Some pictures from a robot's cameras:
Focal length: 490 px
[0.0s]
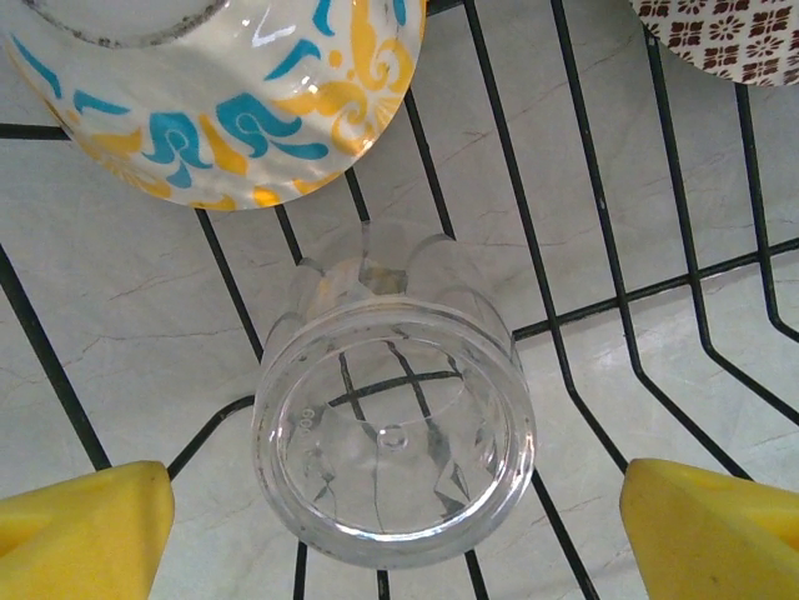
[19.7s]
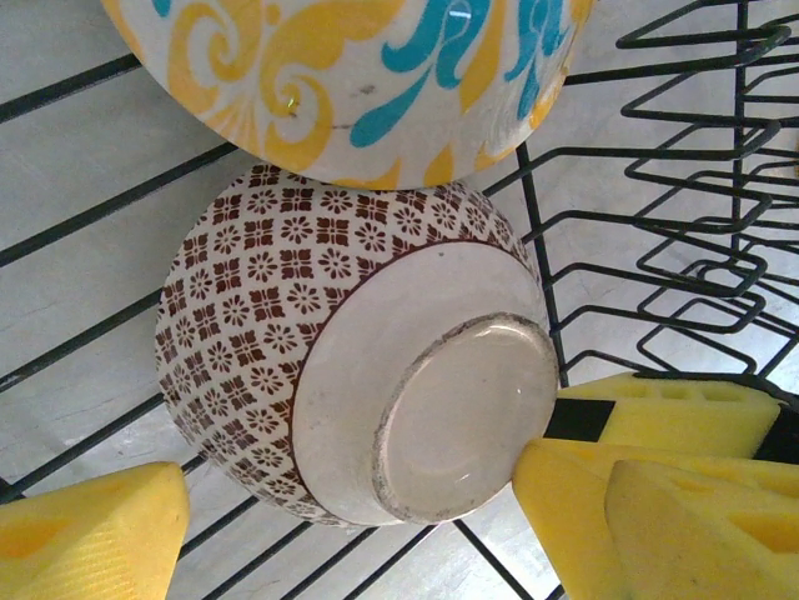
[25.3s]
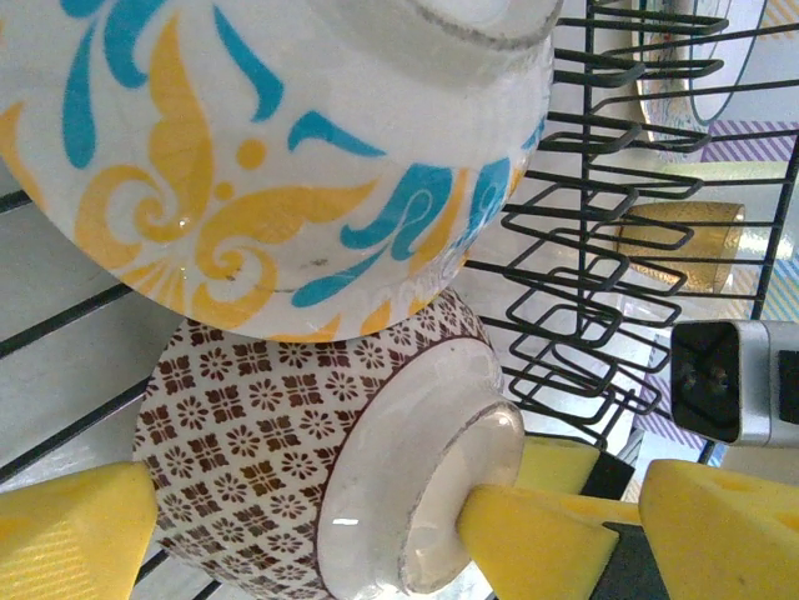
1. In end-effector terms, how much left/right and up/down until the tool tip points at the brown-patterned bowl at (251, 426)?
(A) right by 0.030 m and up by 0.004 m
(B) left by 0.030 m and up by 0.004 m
B
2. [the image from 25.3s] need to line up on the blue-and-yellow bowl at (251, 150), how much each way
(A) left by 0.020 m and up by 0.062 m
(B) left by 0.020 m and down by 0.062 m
A
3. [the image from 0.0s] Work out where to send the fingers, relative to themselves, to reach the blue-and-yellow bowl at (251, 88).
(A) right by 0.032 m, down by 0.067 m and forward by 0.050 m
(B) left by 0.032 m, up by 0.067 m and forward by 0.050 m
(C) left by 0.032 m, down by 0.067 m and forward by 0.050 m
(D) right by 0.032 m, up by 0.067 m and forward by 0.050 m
B
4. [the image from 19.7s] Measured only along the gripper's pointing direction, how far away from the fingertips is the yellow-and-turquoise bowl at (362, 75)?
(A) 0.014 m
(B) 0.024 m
B
